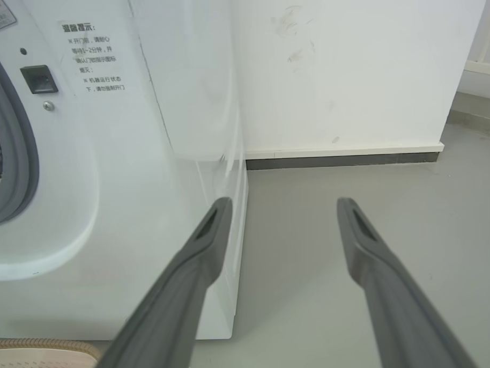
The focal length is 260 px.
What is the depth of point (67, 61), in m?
0.19
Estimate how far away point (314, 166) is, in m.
0.97
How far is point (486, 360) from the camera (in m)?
0.45
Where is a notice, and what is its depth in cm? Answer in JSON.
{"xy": [94, 56], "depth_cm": 18.8}
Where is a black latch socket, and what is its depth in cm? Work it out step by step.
Location: (38, 79)
Edges: (33, 66), (45, 92)
Apparent size = √((45 − 33)² + (92 − 66)²) = 29 px
Real size ≈ 2.2 cm
Depth = focal length × real size ÷ apparent size = 260 × 2.2 ÷ 29 = 19.7 cm
